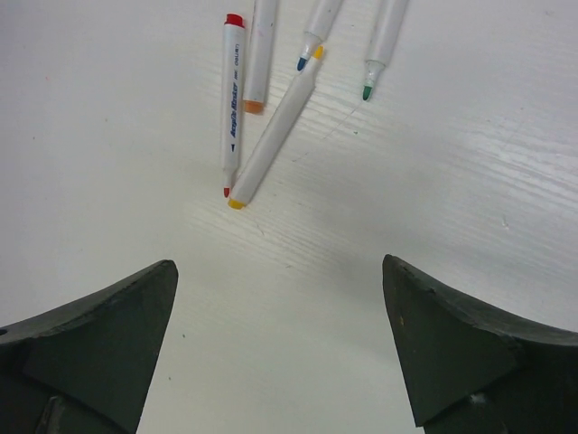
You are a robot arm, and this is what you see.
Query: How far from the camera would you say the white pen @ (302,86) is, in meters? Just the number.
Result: 0.213
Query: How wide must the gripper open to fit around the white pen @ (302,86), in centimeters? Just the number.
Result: 1.4
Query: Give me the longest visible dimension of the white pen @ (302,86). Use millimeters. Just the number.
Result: 111
